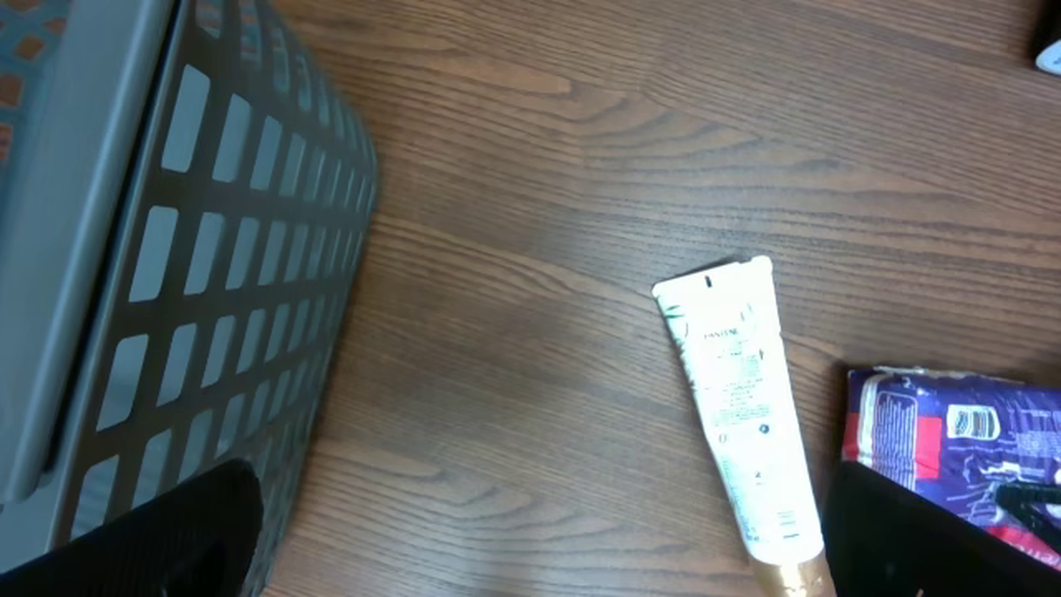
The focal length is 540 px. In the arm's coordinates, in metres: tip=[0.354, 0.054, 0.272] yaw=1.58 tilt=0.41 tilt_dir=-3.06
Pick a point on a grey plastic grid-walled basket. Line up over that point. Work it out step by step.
Grey plastic grid-walled basket: at (178, 387)
Where the gripper would land: (543, 332)
Offset right in the picture ≈ -0.116 m
Offset up in the picture ≈ 0.001 m
Picture right, in the arm's axes = (cos(yaw), sin(yaw)) = (cos(1.58), sin(1.58)) = (-0.009, 1.000)
Picture up, in the arm's axes = (-sin(yaw), cos(yaw)) = (-1.000, -0.009)
Move = offset right · picture right + offset up · picture up = -0.116 · (-0.009, 1.000) + 0.001 · (-1.000, -0.009) = (0.000, -0.116) m
Target = tip + move = (0.354, 0.054) + (0.000, -0.116) = (0.354, -0.062) m
Length of the move = √(0.000² + (-0.116)²) = 0.116 m
Lined up already (within 0.02 m)? 0.116 ≥ 0.02, so no
